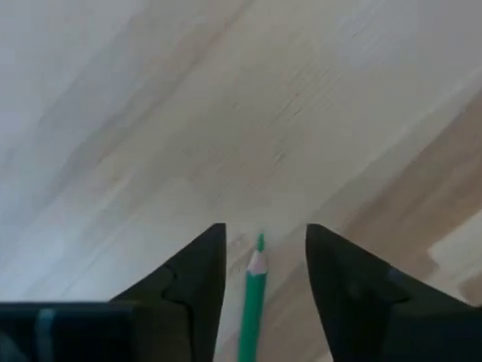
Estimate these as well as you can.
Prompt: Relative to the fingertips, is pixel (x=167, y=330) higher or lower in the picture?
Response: lower

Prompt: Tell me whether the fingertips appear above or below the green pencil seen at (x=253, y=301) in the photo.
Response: above

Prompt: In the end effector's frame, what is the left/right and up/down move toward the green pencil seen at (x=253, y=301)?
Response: left 0.2 in, down 1.3 in

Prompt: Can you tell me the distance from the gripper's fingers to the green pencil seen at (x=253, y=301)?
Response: ~1.4 in

